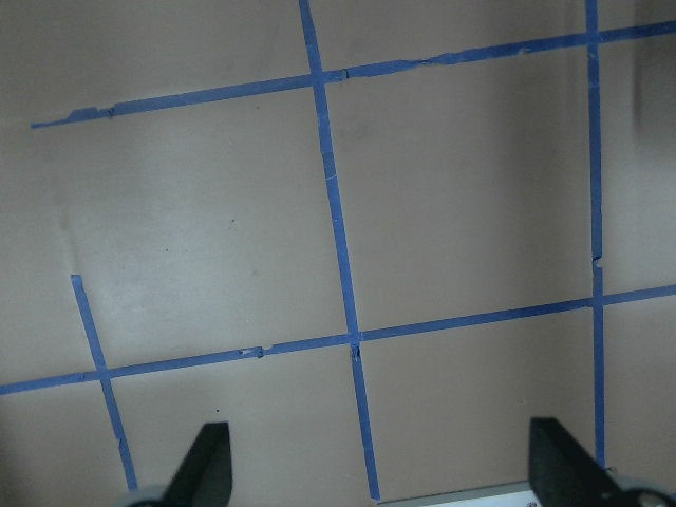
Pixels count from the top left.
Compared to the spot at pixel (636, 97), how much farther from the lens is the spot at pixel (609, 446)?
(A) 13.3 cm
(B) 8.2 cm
B
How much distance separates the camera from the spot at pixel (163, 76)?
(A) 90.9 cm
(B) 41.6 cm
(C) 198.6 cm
B
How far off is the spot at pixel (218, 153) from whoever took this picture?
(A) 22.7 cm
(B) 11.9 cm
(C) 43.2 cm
C
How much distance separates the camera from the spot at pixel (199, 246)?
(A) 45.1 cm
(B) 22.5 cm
A
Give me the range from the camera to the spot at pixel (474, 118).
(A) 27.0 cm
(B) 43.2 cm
B
